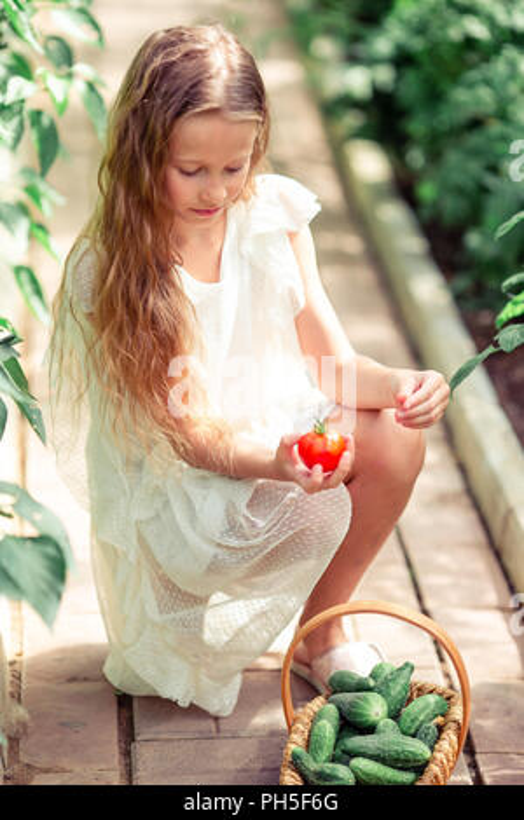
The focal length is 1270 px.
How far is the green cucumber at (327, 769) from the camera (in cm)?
224.0
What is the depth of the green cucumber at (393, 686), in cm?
243.0
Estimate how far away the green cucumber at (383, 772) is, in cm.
225.0
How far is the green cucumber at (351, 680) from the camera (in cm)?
245.3
